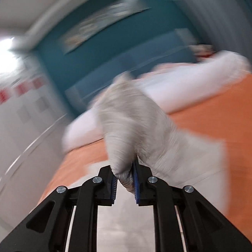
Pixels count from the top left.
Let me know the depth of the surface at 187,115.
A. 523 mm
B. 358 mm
A

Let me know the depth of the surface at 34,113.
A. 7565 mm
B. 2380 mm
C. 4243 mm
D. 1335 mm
D

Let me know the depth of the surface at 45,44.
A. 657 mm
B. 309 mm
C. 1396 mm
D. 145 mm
C

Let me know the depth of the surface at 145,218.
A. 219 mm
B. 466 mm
A

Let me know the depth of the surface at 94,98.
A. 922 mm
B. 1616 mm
B

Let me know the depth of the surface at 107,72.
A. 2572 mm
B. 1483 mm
B

